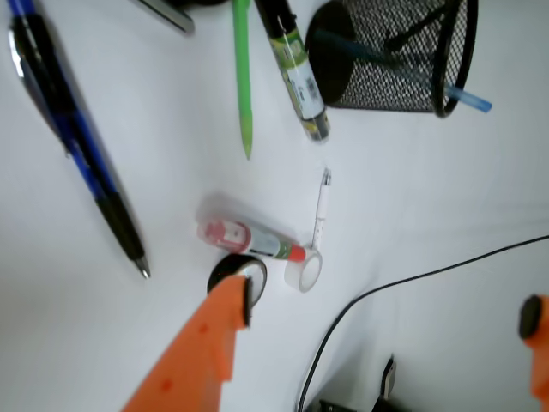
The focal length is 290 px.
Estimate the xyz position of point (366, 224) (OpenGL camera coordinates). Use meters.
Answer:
(0.129, -0.021, -0.455)

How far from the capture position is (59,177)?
0.125m

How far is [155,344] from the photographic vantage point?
0.193 metres

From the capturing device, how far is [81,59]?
11.9 cm

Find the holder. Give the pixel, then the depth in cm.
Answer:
(396, 53), 19.4 cm

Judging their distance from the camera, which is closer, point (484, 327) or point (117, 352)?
point (117, 352)

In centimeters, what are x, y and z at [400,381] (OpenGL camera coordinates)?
(41.7, -61.4, -105.5)

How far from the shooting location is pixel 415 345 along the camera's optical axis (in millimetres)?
894

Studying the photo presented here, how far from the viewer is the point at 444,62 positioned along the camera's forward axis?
170mm

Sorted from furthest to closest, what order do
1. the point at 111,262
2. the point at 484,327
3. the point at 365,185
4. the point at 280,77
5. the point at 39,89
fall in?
1. the point at 484,327
2. the point at 365,185
3. the point at 280,77
4. the point at 111,262
5. the point at 39,89

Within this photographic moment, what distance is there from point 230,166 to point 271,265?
0.115 meters

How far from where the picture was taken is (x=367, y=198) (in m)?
0.427

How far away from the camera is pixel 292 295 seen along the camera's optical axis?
0.328m

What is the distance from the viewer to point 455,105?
8.70 inches

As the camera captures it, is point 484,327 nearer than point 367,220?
No

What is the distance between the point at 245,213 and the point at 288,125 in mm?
80

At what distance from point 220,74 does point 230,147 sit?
0.144ft
